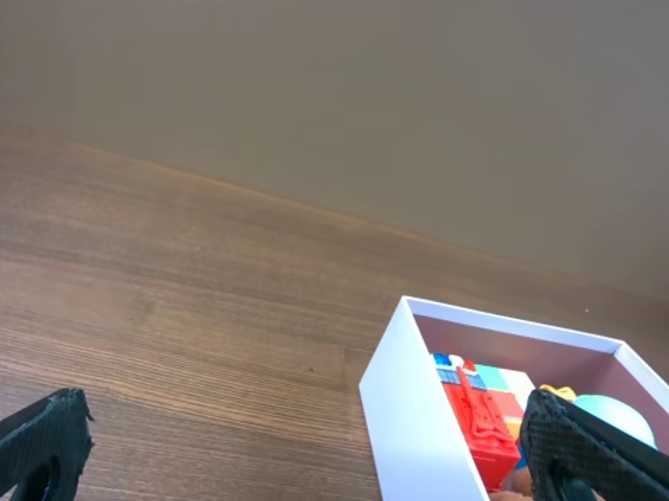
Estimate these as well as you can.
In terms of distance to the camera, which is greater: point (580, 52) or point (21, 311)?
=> point (580, 52)
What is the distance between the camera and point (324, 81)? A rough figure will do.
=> 548 mm
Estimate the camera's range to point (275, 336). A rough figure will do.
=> 372 mm
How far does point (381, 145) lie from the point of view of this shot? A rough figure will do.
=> 589 mm
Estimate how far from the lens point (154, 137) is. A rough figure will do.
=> 573 mm
